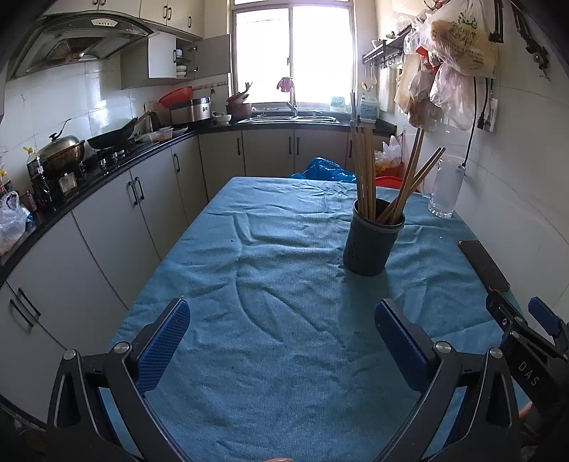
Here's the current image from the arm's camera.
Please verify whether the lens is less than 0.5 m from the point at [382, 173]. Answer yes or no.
no
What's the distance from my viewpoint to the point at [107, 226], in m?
The point at [107, 226] sits about 0.738 m away.
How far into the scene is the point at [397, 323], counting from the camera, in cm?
The camera is 8.6 cm from the point at [397, 323].
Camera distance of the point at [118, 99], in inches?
Depth: 40.7 in.
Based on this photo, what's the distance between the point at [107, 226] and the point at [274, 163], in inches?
They're about 45.7 in apart.
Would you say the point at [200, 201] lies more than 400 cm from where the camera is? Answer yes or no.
no
